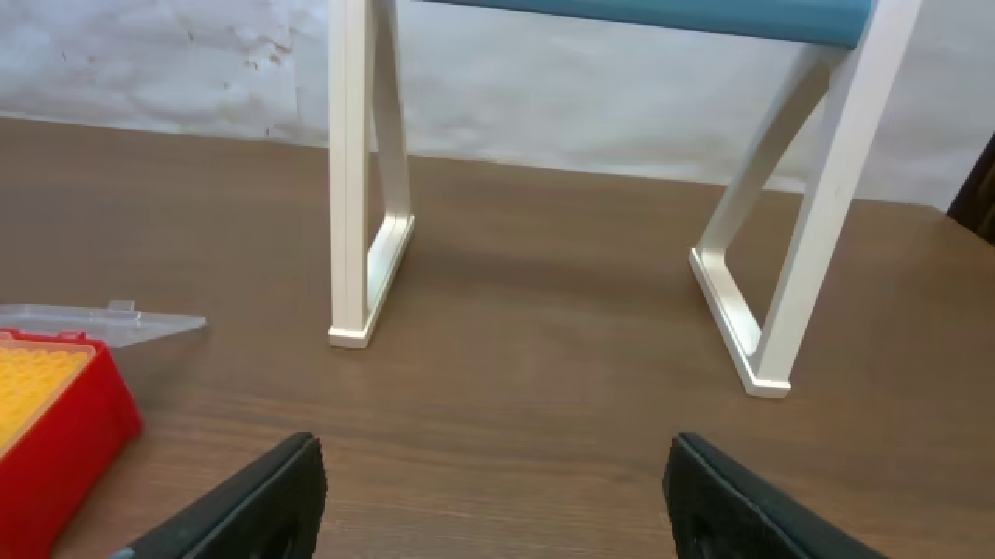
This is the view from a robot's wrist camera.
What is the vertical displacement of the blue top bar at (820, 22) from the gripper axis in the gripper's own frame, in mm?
up 71 millimetres
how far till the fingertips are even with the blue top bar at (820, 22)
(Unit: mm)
~225 millimetres
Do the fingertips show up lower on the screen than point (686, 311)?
yes
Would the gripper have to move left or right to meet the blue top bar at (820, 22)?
right
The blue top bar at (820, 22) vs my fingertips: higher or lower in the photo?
higher
